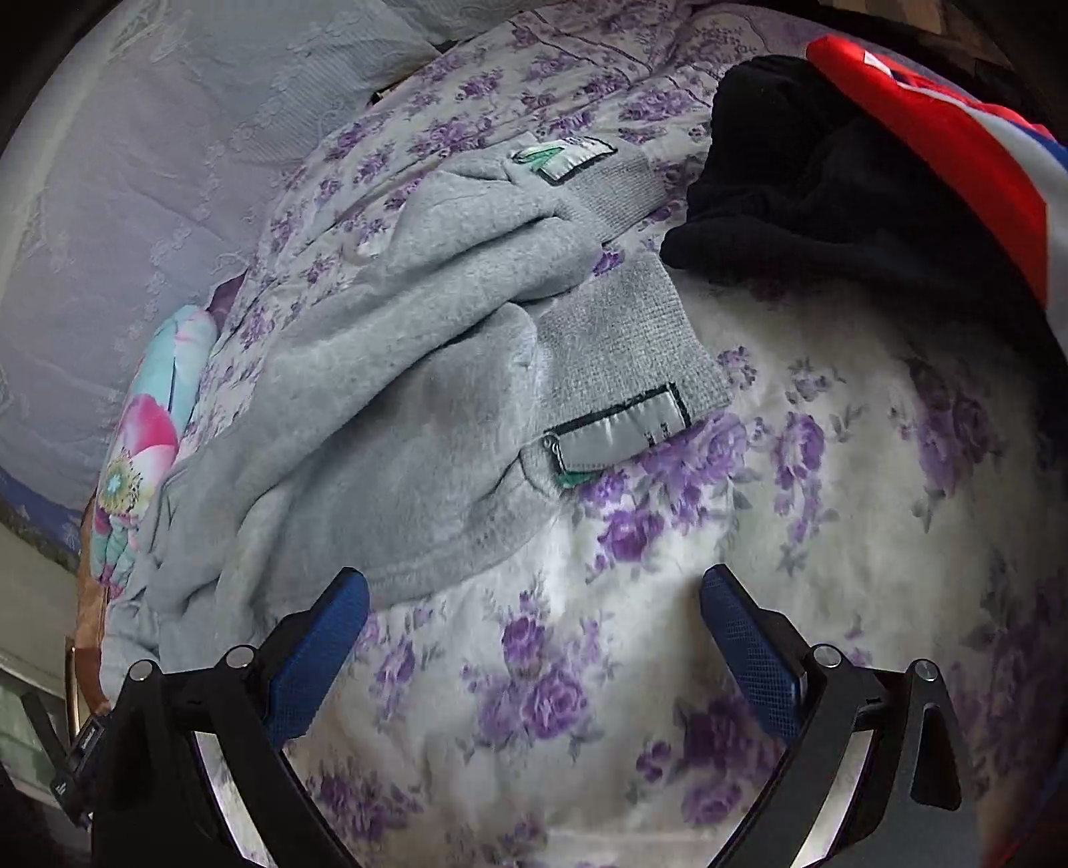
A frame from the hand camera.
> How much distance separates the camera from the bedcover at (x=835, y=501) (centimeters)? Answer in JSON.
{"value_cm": 9.2}
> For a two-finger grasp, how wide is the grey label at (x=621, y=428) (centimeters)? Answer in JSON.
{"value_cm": 1.7}
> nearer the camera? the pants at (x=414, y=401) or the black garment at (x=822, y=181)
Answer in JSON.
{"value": "black garment"}
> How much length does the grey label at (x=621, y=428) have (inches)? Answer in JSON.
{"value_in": 1.8}
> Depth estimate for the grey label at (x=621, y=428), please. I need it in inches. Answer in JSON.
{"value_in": 4.8}
